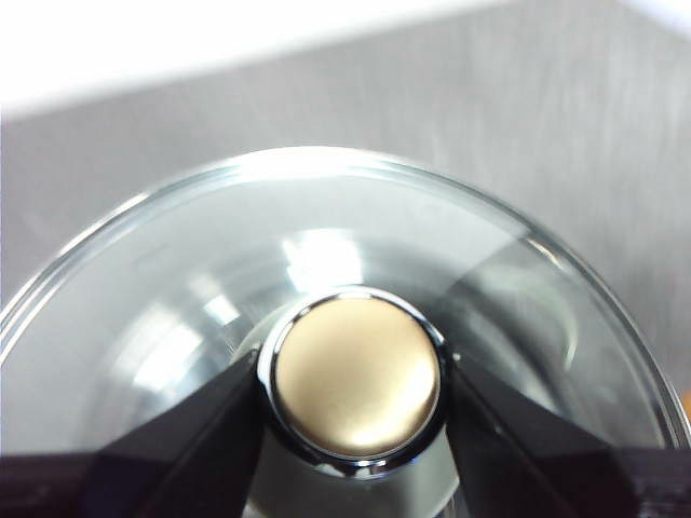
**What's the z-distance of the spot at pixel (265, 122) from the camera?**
58.9 cm

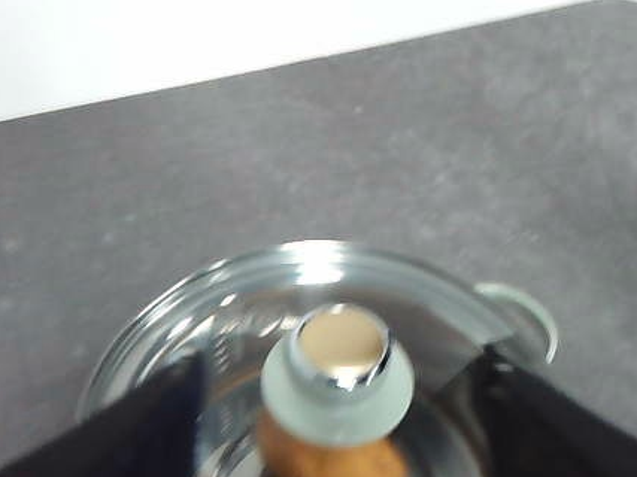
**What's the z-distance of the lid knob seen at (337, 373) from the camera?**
28.5 cm

